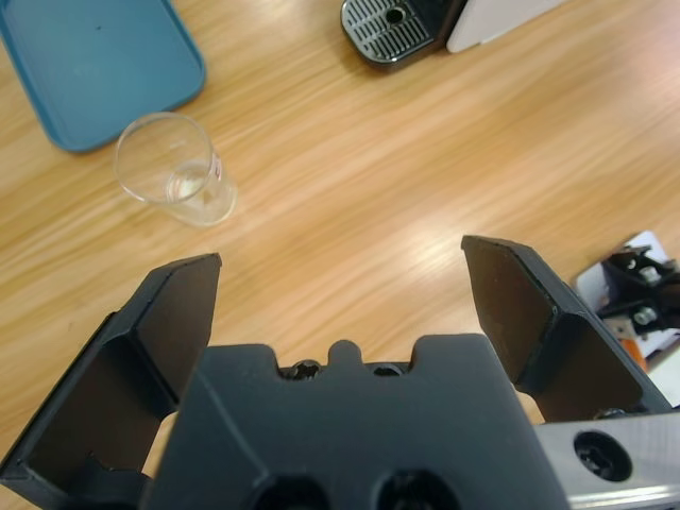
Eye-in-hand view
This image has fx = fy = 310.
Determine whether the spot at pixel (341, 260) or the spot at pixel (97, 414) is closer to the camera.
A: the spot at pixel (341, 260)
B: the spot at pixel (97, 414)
B
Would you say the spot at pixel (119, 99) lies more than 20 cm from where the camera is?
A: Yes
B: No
A
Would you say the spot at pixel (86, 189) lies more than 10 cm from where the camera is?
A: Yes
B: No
A
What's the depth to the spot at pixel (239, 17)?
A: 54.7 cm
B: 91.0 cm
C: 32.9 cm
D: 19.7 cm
C
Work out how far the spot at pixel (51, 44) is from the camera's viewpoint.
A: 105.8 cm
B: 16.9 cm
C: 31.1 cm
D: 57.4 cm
C
